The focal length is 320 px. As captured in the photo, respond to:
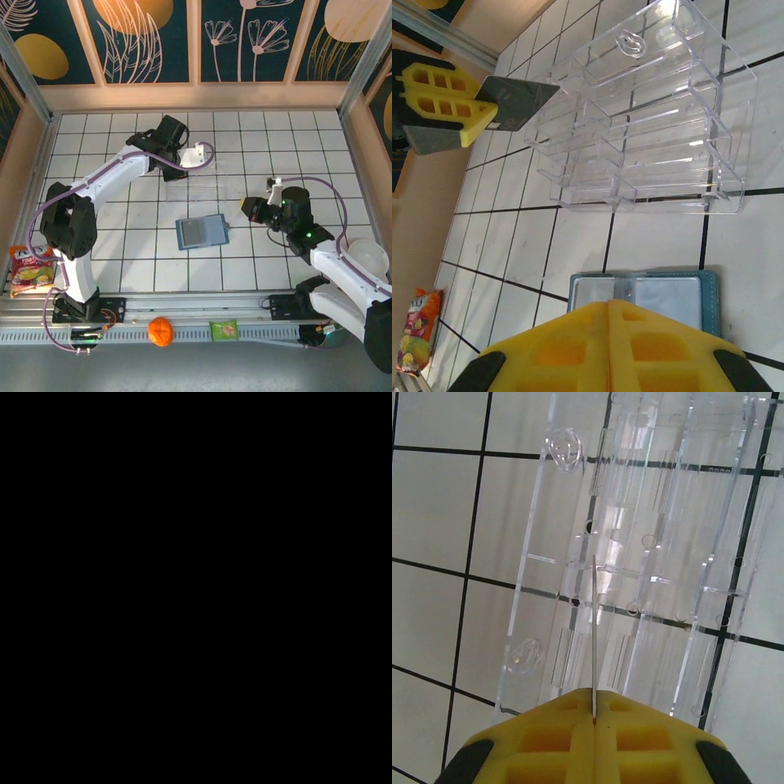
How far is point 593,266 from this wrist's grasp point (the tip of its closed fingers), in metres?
0.22

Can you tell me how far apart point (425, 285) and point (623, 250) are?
1.974ft

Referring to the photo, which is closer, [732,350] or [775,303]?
[732,350]

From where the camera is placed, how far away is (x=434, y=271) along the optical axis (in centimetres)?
73.0

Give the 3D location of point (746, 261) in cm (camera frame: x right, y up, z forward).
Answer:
(10.0, -4.1, 19.9)

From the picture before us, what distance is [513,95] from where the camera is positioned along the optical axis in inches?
9.36

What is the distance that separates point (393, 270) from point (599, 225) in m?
0.57

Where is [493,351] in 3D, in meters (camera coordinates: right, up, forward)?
(-0.019, -0.032, 0.065)

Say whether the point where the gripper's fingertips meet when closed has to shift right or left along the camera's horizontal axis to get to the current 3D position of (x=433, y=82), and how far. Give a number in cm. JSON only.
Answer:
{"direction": "left", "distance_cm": 10.8}

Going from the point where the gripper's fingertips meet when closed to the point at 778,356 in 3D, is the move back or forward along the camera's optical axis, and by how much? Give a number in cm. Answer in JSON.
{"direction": "forward", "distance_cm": 7.8}

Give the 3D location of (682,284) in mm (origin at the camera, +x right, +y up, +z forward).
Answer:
(65, -61, 219)

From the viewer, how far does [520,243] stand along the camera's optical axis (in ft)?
1.43

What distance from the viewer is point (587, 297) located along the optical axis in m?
0.28

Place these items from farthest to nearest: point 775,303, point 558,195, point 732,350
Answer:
point 558,195, point 775,303, point 732,350

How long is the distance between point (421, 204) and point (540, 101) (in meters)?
0.59

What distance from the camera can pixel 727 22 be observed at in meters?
0.27

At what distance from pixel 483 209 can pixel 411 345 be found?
0.26 meters

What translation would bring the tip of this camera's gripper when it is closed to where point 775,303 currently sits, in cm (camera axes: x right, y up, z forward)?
(10.2, -2.6, 8.6)

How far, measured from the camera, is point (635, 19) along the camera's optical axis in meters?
0.38

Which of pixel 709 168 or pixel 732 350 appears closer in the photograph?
pixel 732 350

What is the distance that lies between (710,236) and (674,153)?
80 mm

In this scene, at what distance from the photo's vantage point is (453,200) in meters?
0.76

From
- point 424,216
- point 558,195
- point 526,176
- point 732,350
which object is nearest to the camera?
point 732,350

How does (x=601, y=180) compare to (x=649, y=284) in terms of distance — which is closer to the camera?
(x=649, y=284)

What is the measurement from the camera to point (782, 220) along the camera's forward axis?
0.19 m

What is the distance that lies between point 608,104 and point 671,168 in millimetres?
135

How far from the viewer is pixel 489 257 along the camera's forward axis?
0.50m
